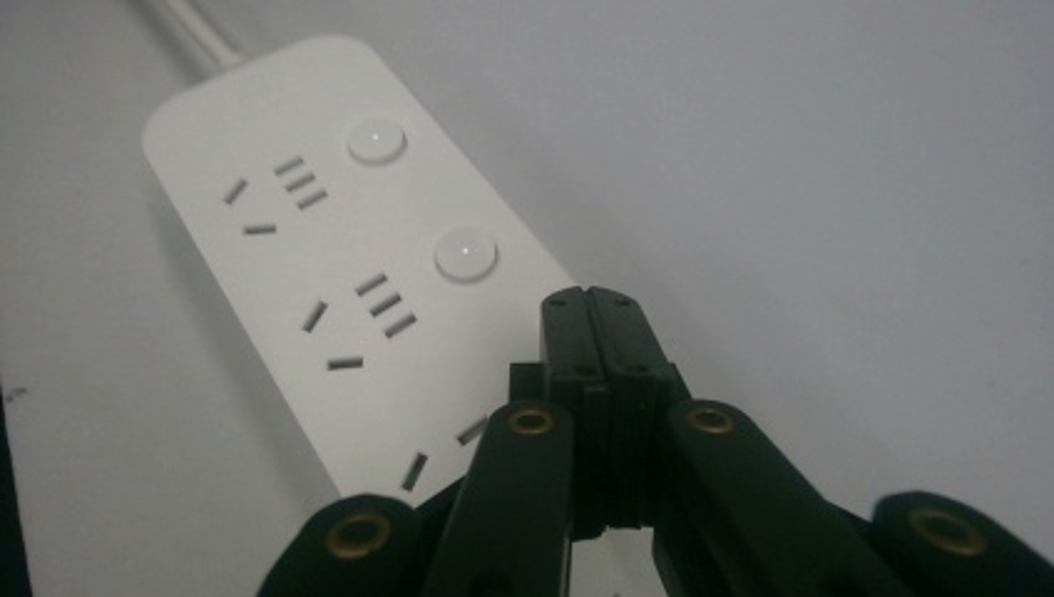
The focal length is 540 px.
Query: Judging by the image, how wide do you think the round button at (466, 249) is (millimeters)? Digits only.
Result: 14
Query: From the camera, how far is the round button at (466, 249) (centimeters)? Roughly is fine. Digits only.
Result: 13
